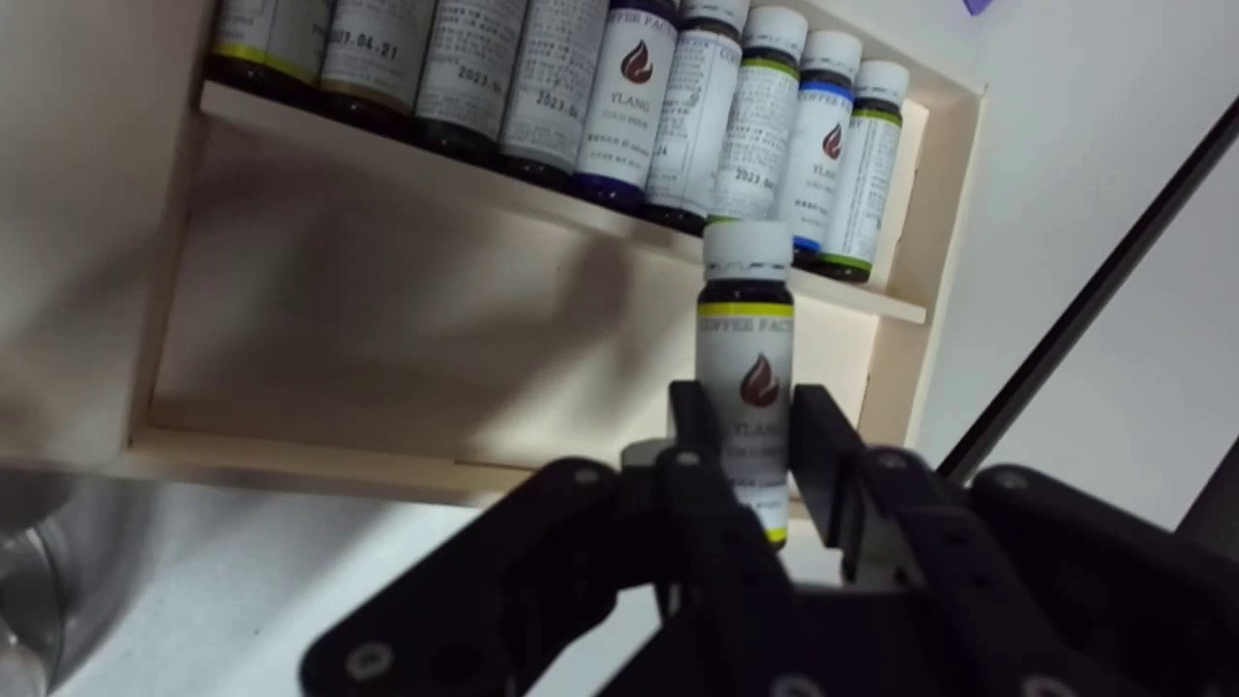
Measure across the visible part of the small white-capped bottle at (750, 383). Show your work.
True size ≈ 2.1 cm
Endpoints: (700, 383), (792, 383)
Size in pixels = 792 − 700 = 92 px
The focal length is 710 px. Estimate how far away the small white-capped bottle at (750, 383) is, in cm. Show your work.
Distance = focal length × true size ÷ size in pixels = 710 × 2.1 ÷ 92 = 16.2 cm
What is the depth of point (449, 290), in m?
0.213
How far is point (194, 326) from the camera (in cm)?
18.5
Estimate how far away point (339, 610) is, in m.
0.214
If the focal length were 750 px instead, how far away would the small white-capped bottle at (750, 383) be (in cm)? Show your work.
Distance = focal length × true size ÷ size in pixels = 750 × 2.1 ÷ 92 = 17.1 cm
